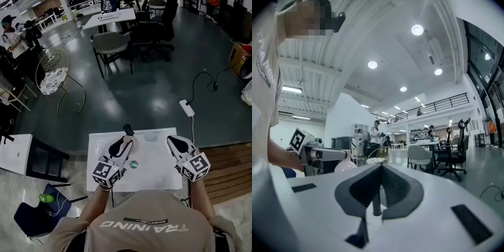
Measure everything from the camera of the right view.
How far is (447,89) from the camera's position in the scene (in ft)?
13.513

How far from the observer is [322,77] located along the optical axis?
1677 mm

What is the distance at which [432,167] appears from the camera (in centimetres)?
120.7

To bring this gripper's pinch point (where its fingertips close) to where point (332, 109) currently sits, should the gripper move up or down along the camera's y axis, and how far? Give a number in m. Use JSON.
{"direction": "up", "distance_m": 0.768}

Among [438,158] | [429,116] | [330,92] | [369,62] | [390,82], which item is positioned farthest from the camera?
[390,82]

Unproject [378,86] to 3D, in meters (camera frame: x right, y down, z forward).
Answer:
(-0.008, -3.425, 6.094)

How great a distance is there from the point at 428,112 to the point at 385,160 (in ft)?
19.133

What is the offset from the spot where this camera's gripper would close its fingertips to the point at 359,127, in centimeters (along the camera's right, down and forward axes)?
(-105.2, 1.6, 409.2)

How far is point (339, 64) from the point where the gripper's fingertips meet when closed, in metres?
2.260

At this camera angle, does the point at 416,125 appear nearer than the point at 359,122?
No

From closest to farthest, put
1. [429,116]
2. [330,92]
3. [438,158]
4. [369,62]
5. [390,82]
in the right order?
[438,158] < [330,92] < [369,62] < [429,116] < [390,82]

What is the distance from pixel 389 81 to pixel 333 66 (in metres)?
4.911

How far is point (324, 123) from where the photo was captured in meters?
5.058

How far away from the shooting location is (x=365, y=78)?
5.169m

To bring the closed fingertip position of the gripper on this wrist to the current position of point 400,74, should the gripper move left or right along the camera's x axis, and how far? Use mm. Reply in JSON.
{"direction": "right", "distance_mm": 1636}

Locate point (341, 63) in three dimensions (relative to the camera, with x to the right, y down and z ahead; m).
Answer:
(-0.908, -1.513, 1.405)

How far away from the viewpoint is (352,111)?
421.2 centimetres

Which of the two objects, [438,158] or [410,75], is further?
[410,75]

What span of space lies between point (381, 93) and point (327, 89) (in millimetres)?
5444

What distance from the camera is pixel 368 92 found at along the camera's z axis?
6.861 m

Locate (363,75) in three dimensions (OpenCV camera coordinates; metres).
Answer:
(-1.121, -3.755, 4.929)

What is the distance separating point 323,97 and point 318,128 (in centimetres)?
311.3

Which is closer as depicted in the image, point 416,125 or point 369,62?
point 369,62

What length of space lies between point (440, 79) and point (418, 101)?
9.581ft

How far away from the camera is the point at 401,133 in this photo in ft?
25.275

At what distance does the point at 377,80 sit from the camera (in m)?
5.420

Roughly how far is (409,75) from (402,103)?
308.2 cm
